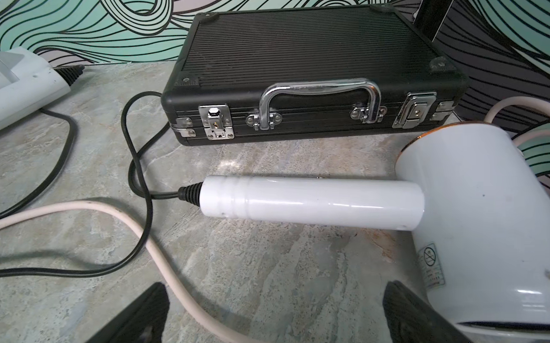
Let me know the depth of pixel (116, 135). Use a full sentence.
From where the picture was taken, pixel (116, 135) is about 257 millimetres away.
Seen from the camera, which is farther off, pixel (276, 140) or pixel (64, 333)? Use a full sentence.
Between pixel (64, 333) and pixel (276, 140), the one that lies farther from the camera is pixel (276, 140).
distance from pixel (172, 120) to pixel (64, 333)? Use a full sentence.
Pixel (172, 120) and pixel (64, 333) sit about 170 millimetres from each other.
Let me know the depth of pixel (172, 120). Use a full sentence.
Looking through the camera, pixel (172, 120) is about 214 millimetres away.
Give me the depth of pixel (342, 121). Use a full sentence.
The depth at pixel (342, 121) is 223 millimetres.
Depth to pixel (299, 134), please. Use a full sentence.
The camera's distance to pixel (299, 134) comes out to 235 millimetres.
